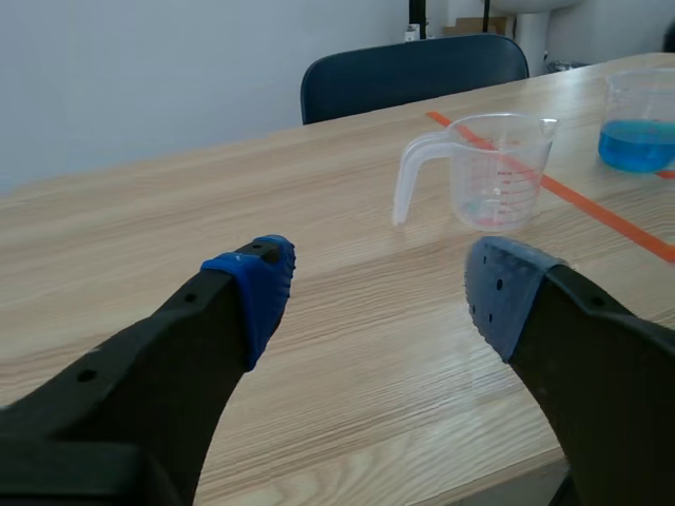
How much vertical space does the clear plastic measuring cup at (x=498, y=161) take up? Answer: Around 8.7 cm
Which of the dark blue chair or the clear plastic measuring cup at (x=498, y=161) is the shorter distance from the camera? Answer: The clear plastic measuring cup
